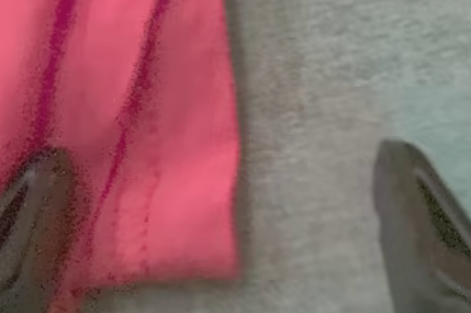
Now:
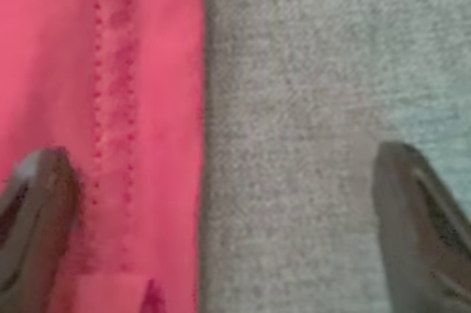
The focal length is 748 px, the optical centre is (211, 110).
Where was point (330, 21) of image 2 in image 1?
out of view
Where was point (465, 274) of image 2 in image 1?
on the gripper
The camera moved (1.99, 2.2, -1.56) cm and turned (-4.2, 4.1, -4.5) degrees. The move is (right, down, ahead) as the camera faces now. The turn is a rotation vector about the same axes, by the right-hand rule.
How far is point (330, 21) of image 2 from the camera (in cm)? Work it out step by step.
In image 1: out of view, so can't triangulate
Depth ≈ 11.3 cm
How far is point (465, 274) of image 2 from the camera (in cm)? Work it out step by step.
In image 1: it moves with the camera, so can't triangulate
Depth ≈ 8.0 cm
